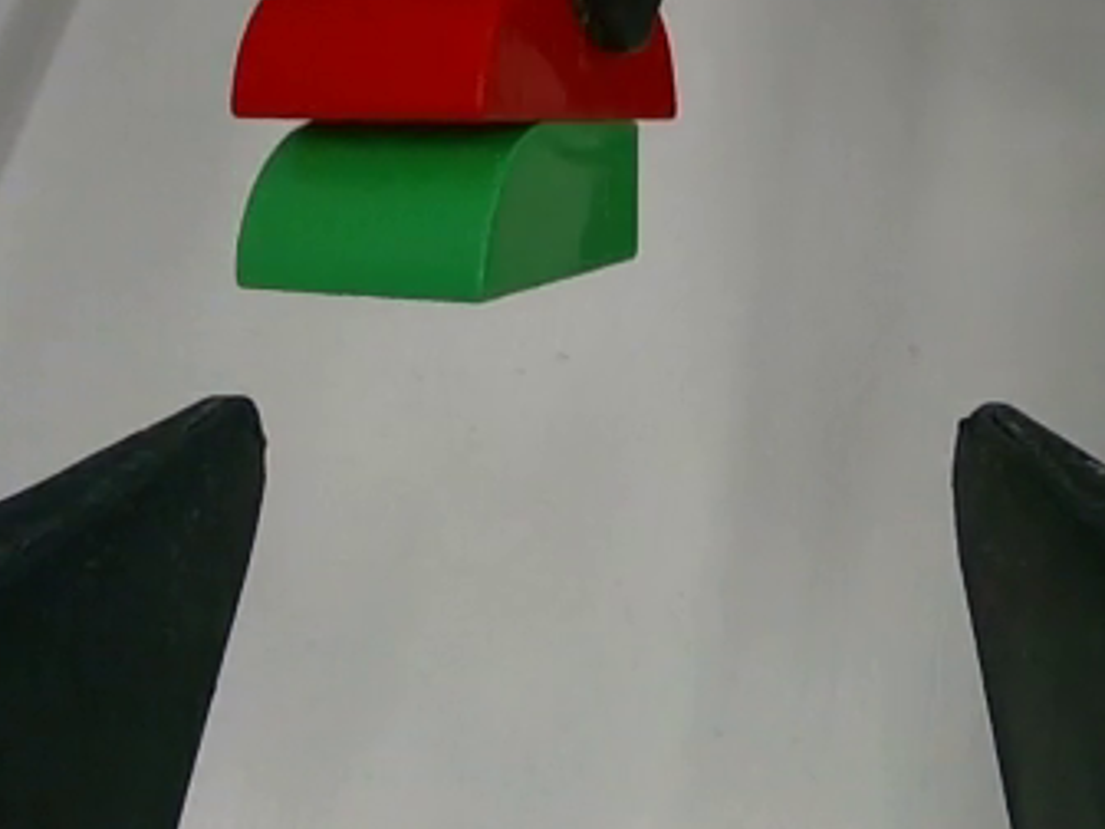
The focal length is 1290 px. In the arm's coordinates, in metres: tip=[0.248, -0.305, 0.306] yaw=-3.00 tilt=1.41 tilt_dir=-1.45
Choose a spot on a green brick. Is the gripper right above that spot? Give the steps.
Green brick: at (442, 208)
Spot straight below the gripper: (533, 799)
Gap right in the image ≈ -0.018 m
Gap up in the image ≈ 0.014 m
Image right, in the arm's axes = (cos(yaw), sin(yaw)) = (cos(-3.00), sin(-3.00)) = (-0.990, -0.141)
Image up, in the arm's axes = (-sin(yaw), cos(yaw)) = (0.141, -0.990)
Move = gap right × image right + gap up × image up = -0.018 × (-0.990, -0.141) + 0.014 × (0.141, -0.990) = (0.020, -0.011) m
Target = tip + move = (0.248, -0.305) + (0.020, -0.011) = (0.268, -0.316) m
Distance to move = √(0.020² + (-0.011)²) = 0.023 m
Lined up (within 0.02 m)? 0.023 ≥ 0.02, so no
